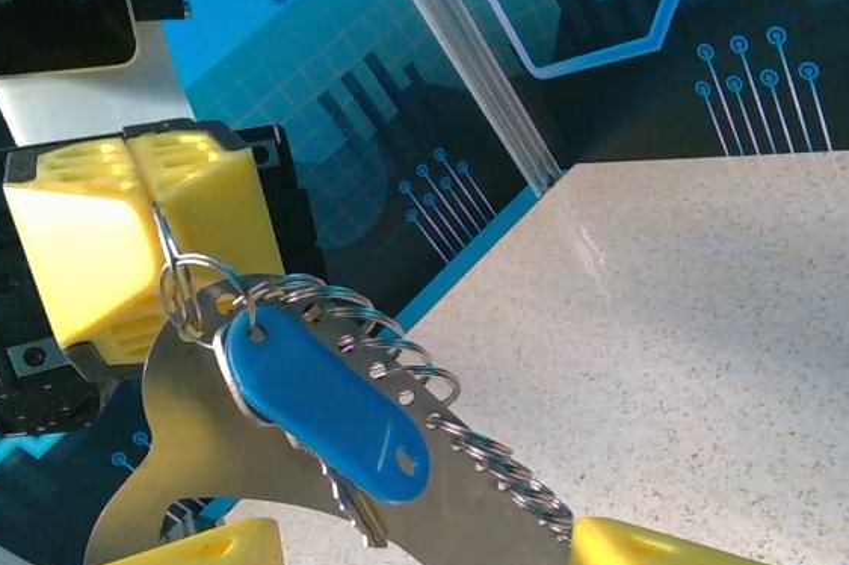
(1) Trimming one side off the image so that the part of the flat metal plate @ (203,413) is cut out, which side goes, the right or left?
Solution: left
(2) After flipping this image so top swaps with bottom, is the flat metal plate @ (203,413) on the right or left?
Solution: left
